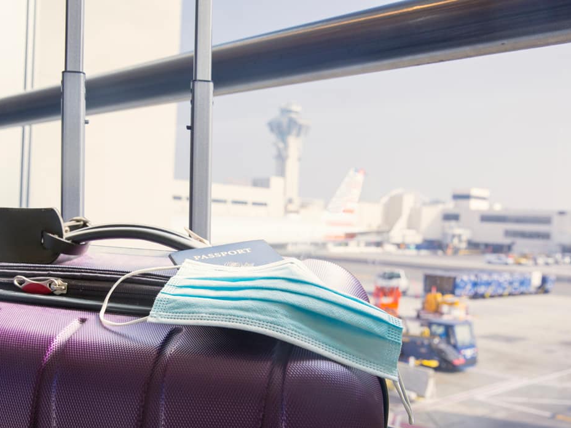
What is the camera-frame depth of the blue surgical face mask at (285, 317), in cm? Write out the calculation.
Edges: (99, 309), (411, 407)
Actual size across the line of sight ≈ 25.7 cm
Apparent size = √((411 - 99)² + (407 - 309)²) = 327 px
Focal length ≈ 510 px
Distance = focal length × actual size / apparent size = 510 × 25.7 / 327 = 40.1 cm
